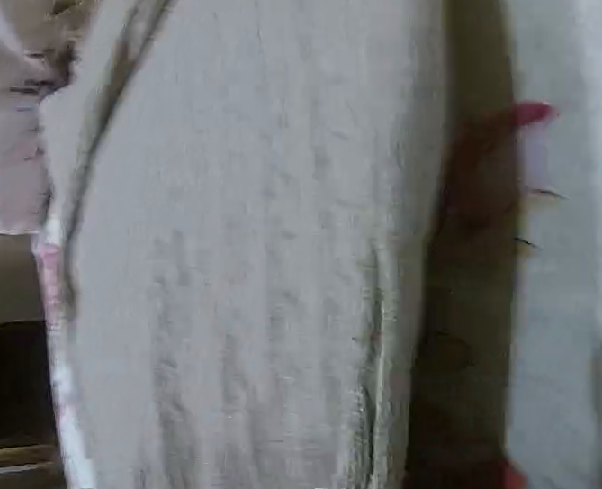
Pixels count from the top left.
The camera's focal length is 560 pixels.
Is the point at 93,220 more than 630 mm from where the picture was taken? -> no
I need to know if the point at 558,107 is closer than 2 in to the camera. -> no
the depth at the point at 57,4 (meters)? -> about 0.416 m
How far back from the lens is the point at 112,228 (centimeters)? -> about 31.9 cm
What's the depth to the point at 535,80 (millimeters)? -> about 116 mm
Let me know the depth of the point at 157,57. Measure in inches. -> about 10.5 in
